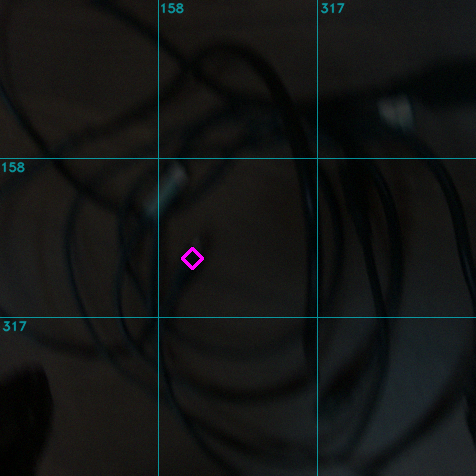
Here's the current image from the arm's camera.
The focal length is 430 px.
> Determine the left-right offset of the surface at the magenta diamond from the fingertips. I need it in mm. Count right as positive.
-37
